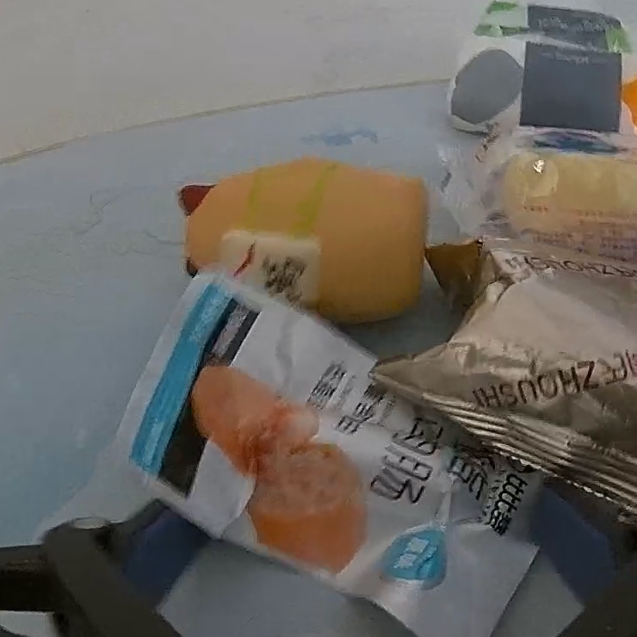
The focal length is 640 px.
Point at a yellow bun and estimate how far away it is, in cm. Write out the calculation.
Pixel: (366, 217)
Edges: (191, 213), (423, 258)
Apparent span = √((423 - 191)² + (258 - 213)²) = 236 px
Physical span ≈ 7.1 cm
Depth = focal length × physical span / apparent span = 640 × 7.1 / 236 = 19.3 cm
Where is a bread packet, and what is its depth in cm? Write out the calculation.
Pixel: (260, 423)
Edges: (147, 365), (528, 565)
Apparent span = √((528 - 147)² + (565 - 365)²) = 430 px
Physical span ≈ 10.5 cm
Depth = focal length × physical span / apparent span = 640 × 10.5 / 430 = 15.6 cm
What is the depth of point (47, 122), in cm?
28.0
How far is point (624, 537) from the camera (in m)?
0.10
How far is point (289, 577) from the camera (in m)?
0.15
